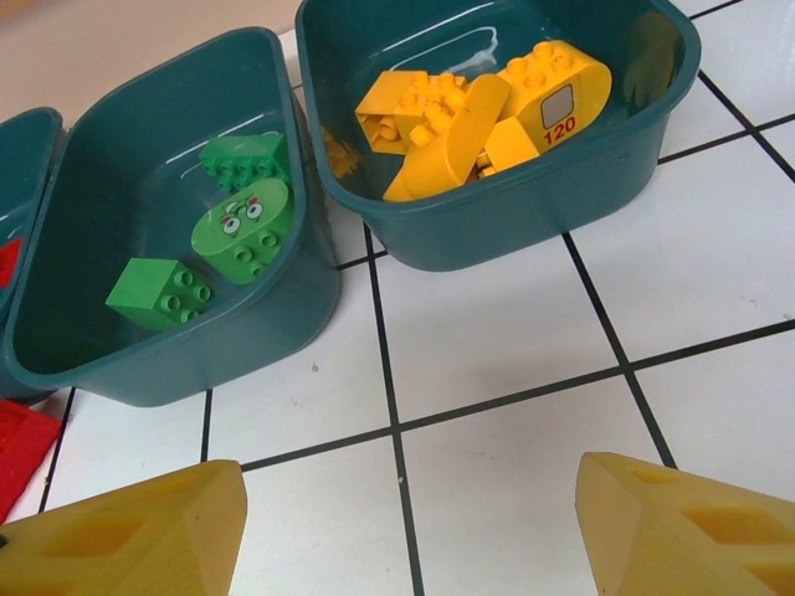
Which side of the fingers is the long red lego at (29, 433) on, and how far over?
Answer: 20.2 cm to the left
How far in the gripper's pointing direction does the long red lego at (29, 433) lie beyond the fingertips?
Answer: Roughly 13.5 cm
